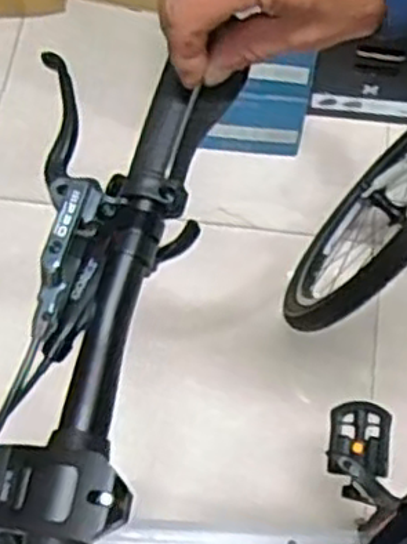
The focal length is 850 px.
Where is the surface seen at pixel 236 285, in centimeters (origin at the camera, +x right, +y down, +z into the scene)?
(6.0, 2.4, 154.3)

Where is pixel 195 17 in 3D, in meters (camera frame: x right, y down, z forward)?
(-0.004, -0.120, 0.405)

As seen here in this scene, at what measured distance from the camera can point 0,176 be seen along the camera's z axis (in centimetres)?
165.2

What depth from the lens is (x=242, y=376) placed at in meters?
1.46

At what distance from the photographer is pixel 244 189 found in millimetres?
1694

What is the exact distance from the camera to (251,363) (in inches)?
57.89

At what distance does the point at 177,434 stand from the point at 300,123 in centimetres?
60.6

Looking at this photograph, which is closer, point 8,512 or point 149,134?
point 8,512

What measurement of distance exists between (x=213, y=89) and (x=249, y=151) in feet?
3.79

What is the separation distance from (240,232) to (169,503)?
1.633ft

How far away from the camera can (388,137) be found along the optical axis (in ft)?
5.45

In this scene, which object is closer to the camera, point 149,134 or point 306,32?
point 306,32

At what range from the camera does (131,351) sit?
1.42 meters

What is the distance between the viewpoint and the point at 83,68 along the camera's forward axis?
1.81 m

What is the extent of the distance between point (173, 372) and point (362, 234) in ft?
1.38

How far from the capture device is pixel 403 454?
141.4 centimetres

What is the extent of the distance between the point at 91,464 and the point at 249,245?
1176 millimetres

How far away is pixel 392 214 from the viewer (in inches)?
52.77

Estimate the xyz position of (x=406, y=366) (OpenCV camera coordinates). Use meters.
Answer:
(0.360, 0.168, 1.503)

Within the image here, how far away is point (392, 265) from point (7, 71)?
924mm
